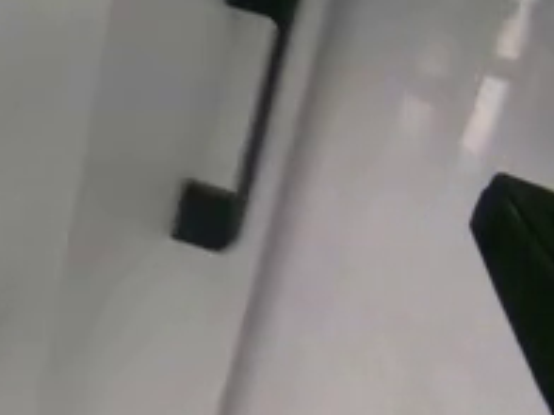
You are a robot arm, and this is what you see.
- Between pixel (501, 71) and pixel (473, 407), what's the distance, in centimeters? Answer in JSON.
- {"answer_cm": 16.4}
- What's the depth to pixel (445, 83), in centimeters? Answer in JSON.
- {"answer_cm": 46.0}
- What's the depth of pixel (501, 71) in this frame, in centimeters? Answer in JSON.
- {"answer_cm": 45.1}
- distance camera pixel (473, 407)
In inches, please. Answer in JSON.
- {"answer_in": 19.3}
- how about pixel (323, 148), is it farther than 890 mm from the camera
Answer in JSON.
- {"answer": false}
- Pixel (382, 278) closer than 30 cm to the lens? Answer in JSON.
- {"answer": false}
